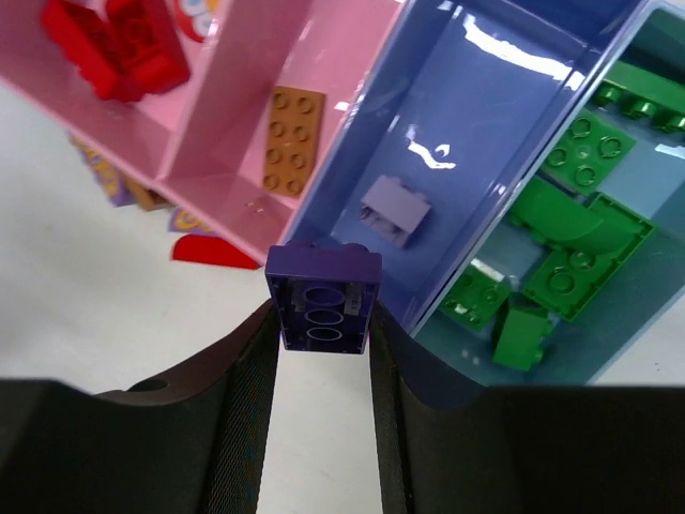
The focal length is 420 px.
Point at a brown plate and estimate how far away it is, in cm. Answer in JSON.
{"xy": [287, 139], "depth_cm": 25.2}
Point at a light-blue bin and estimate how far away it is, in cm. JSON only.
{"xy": [615, 321], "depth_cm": 18.5}
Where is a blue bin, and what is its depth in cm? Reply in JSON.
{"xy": [482, 96], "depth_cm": 22.3}
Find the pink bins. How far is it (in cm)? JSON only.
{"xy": [332, 48], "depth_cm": 24.1}
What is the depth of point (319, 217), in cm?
22.7
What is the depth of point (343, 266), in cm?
11.5
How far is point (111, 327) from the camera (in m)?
0.35
